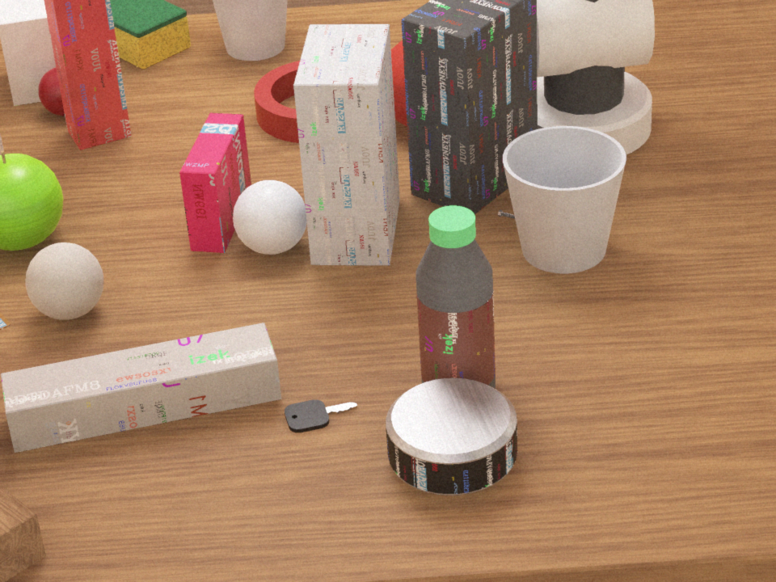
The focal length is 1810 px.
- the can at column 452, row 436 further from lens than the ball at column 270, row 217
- nope
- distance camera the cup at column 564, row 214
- 4ft
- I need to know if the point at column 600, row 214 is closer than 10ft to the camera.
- yep
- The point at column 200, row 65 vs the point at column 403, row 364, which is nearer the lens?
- the point at column 403, row 364
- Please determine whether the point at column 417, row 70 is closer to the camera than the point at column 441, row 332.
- nope
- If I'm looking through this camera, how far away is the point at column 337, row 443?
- 4ft
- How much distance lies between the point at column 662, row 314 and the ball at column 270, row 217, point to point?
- 1ft
